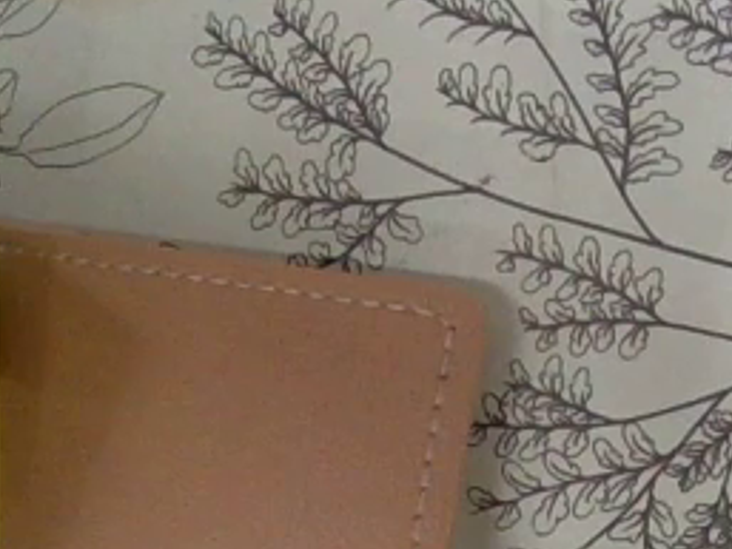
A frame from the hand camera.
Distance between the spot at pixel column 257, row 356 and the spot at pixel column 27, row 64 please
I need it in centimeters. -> 5.0
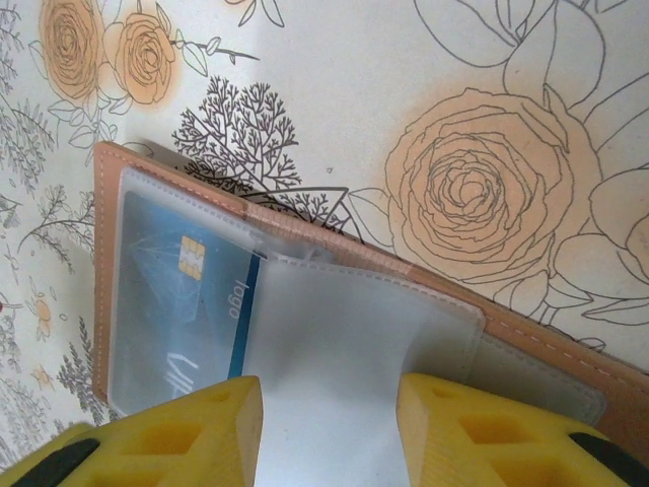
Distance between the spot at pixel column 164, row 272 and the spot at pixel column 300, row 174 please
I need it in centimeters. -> 5.3
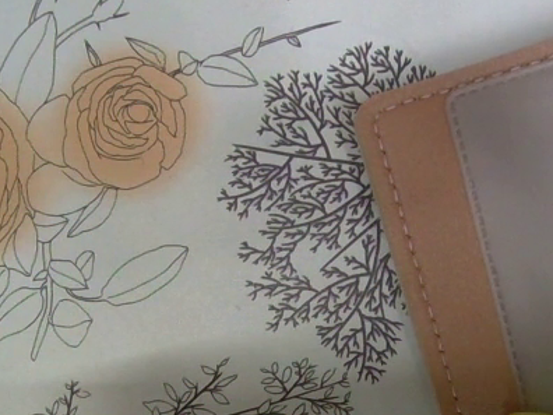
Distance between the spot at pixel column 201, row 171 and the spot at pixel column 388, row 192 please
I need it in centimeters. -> 3.6
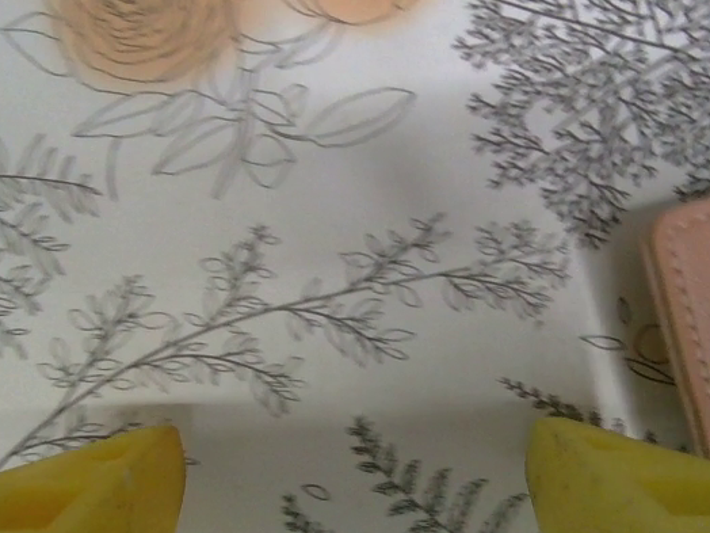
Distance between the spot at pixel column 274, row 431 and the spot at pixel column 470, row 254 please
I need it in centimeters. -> 4.9
